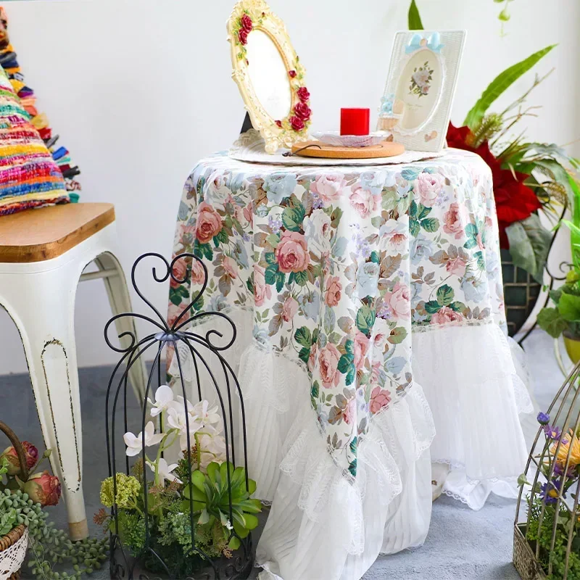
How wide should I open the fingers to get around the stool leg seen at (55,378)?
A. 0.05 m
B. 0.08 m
B.
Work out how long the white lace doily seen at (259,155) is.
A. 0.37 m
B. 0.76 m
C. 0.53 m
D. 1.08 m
A.
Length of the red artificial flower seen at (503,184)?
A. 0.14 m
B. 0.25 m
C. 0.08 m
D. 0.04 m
B.
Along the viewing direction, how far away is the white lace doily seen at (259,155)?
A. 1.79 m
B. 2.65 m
A.
